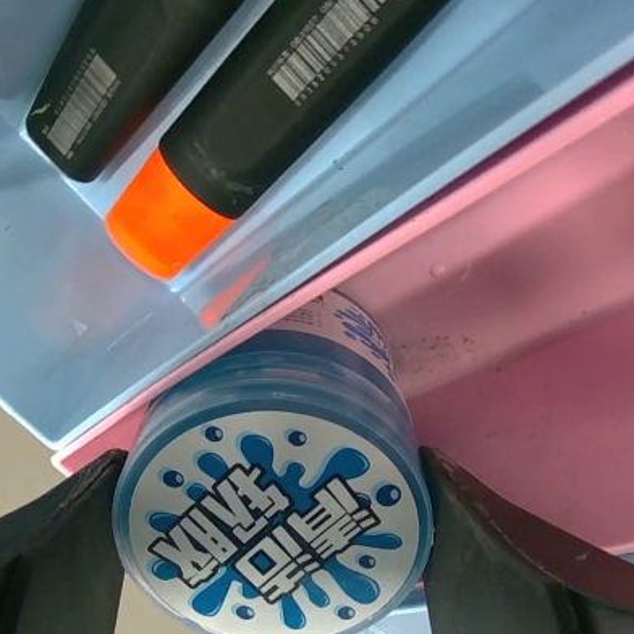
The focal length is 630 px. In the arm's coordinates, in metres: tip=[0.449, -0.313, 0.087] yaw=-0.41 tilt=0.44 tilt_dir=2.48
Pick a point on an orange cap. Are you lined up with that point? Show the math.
Orange cap: at (160, 225)
Spot straight below the gripper: (272, 465)
Gap right in the picture: about -0.049 m
Gap up in the picture: about 0.032 m
Picture right, in the arm's axes = (cos(yaw), sin(yaw)) = (cos(-0.41), sin(-0.41)) = (0.917, -0.399)
Picture up, in the arm's axes = (-sin(yaw), cos(yaw)) = (0.399, 0.917)
Move = gap right * picture right + gap up * picture up = -0.049 * (0.917, -0.399) + 0.032 * (0.399, 0.917) = (-0.032, 0.049) m
Goal = tip + move = (0.449, -0.313) + (-0.032, 0.049) = (0.417, -0.264) m
Length of the move = sqrt((-0.032)^2 + 0.049^2) = 0.059 m
Lined up (within 0.02 m)? 0.059 >= 0.02, so no
